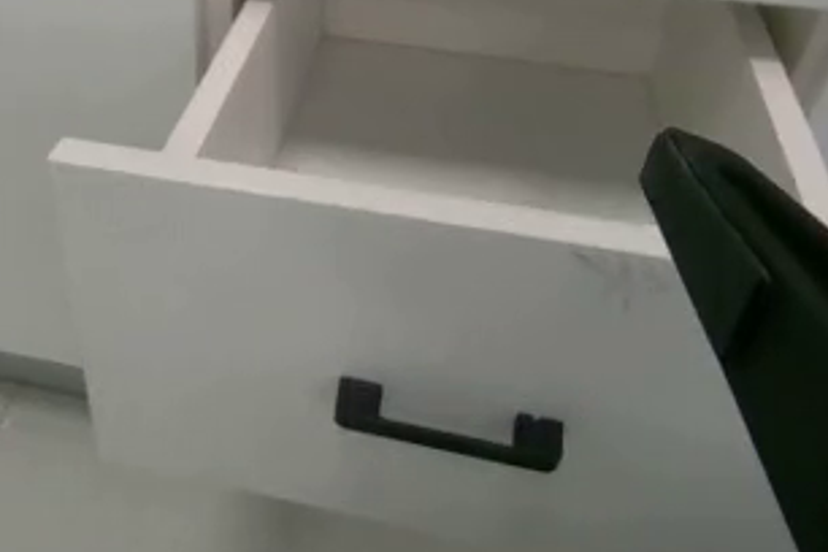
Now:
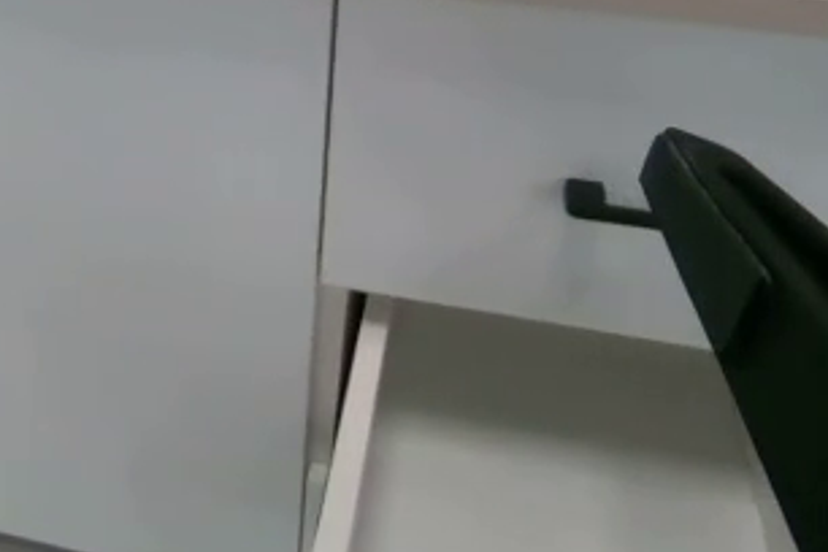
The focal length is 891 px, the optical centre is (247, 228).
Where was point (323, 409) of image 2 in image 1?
hidden
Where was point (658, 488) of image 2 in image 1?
[577, 205]
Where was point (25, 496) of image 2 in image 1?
out of view
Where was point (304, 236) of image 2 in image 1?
out of view
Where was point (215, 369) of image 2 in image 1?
[101, 73]
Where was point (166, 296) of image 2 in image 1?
out of view
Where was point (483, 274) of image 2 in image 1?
out of view
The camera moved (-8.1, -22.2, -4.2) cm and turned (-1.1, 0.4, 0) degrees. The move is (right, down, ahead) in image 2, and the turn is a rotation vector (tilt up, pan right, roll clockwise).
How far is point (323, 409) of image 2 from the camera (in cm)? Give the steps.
Match in image 1: hidden, so can't triangulate
Depth ≈ 65.5 cm
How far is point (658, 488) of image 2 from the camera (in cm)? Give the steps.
Match in image 1: (577, 205)
Lens distortion: small
Corrected for the turn = (577, 205) rotated by (1.1, -0.4, 0) degrees = (570, 188)
Disparity in y = 188 − 488 = -300 px
Pixels from centre = 188 − 228 = -40 px
Depth = (focal length × move down − pixels from centre × move ahead) / disparity = (891 × (-22.2) − (-40) × (-4.2)) / (-300) = (-19780.2 − 168) / (-300) = -19948.2 / (-300) = 66.5 cm
